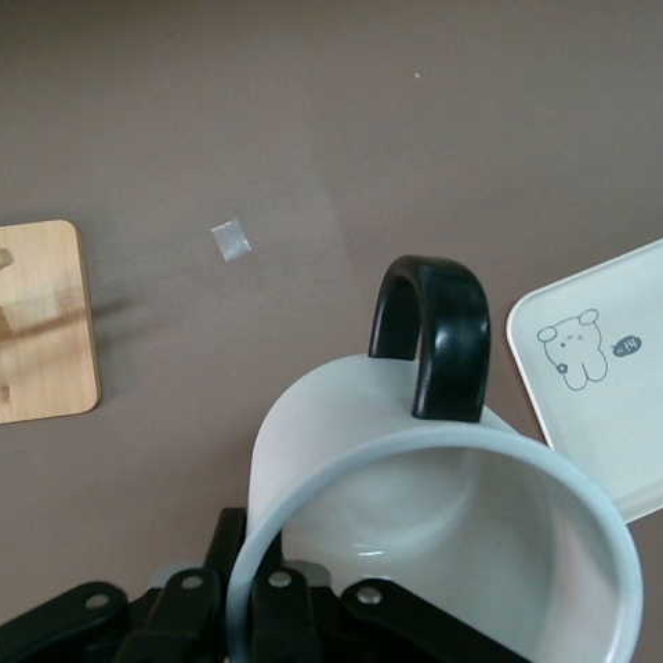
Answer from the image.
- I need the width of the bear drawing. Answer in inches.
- 2 in
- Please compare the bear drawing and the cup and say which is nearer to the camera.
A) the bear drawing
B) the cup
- B
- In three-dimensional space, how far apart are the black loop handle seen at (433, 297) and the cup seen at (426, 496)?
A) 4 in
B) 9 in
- A
